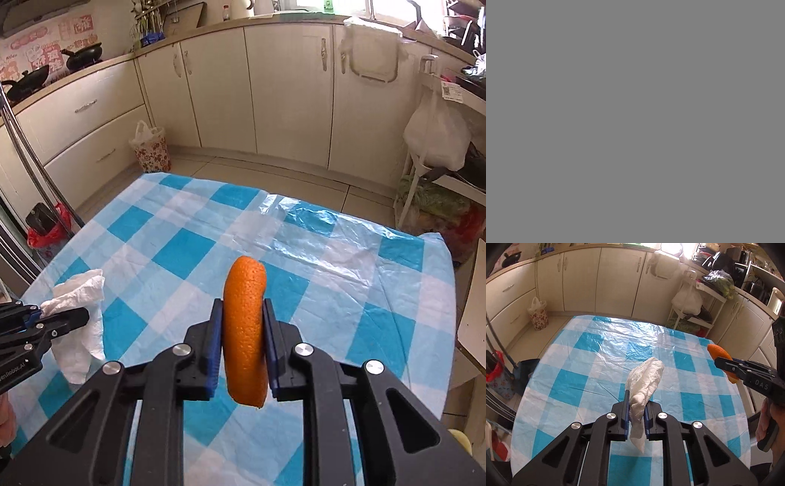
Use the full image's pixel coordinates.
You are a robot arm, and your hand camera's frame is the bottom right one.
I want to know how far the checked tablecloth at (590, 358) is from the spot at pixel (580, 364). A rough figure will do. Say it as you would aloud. Two centimetres.
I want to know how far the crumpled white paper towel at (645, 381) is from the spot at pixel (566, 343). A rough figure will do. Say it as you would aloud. Twenty centimetres.
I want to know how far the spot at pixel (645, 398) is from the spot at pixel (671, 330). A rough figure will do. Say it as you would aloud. Twenty-nine centimetres.
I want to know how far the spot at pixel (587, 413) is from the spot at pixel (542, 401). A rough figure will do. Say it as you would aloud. Eight centimetres.
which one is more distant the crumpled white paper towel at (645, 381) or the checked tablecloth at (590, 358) The checked tablecloth.
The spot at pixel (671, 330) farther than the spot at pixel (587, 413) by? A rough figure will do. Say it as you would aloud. Eighteen centimetres.
